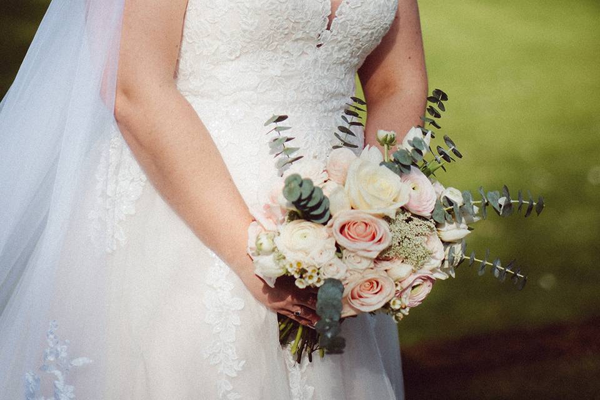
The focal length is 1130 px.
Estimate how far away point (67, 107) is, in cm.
170.1
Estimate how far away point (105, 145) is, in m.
1.678
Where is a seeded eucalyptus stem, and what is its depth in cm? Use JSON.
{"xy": [481, 201], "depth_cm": 159.8}
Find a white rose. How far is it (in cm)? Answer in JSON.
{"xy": [375, 185], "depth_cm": 150.2}
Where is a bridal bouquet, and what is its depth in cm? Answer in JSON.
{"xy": [370, 227], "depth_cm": 148.3}
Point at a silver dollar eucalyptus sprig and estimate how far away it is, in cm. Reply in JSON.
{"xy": [281, 144], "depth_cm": 159.7}
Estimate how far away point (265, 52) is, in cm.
170.7
